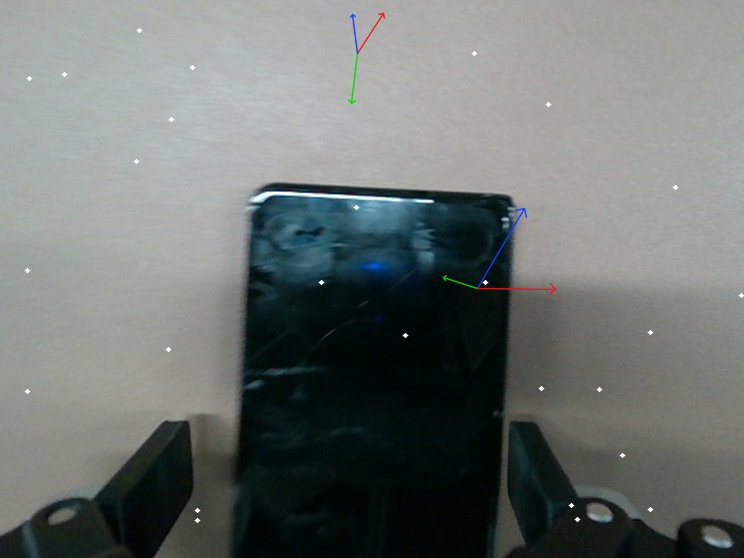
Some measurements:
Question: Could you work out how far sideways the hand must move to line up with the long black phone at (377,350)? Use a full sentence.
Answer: I need to move sideways to line up with the long black phone at (377,350), and the move is 0.8 centimetres to the right.

